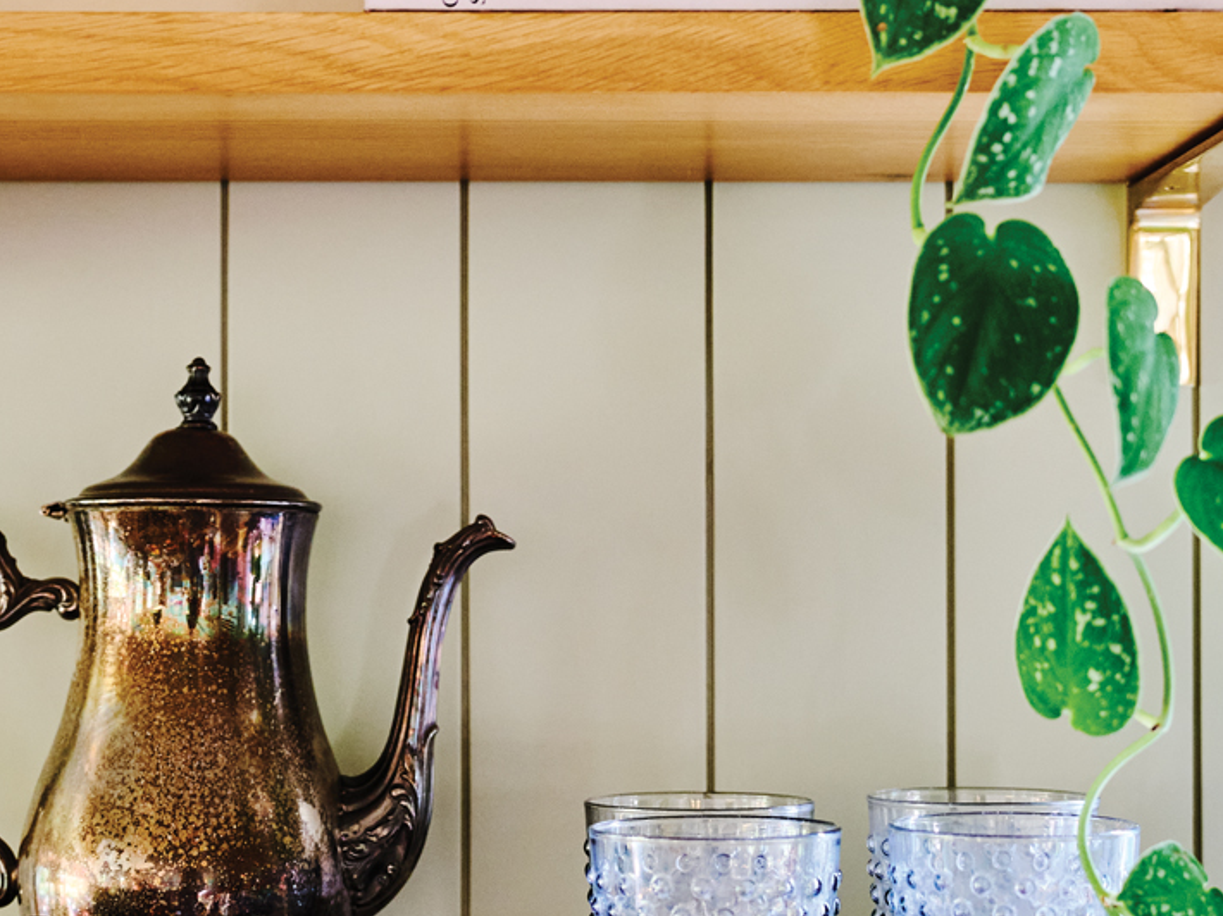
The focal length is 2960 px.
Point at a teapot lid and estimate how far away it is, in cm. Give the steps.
Location: (193, 460)
Endpoints: (61, 505), (307, 495)
Span in pixels = √((307 − 61)² + (505 − 495)²) = 246 px
Real span ≈ 7.9 cm
Depth = focal length × real span ÷ span in pixels = 2960 × 7.9 ÷ 246 = 95.1 cm
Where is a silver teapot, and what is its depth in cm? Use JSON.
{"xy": [183, 748], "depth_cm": 93.7}
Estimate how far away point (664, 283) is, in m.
1.05
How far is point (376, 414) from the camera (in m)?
1.05
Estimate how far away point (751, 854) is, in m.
0.88
